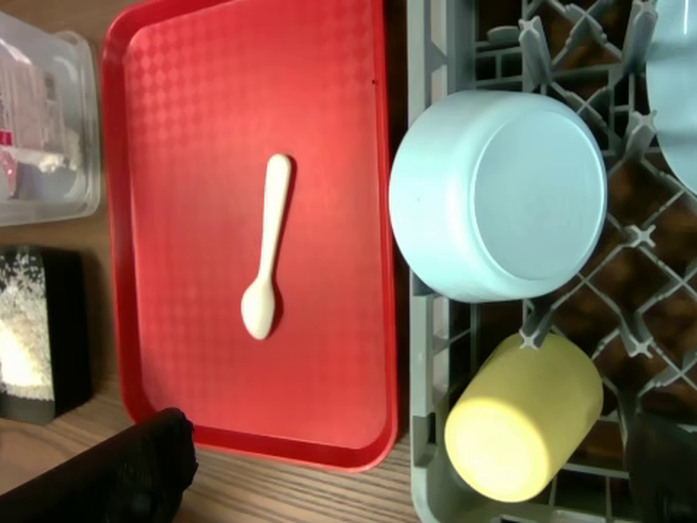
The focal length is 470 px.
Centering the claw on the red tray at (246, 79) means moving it 14.2 centimetres left and 4.5 centimetres up.
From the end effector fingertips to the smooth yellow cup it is 14.8 centimetres.
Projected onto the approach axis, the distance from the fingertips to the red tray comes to 36.0 centimetres.
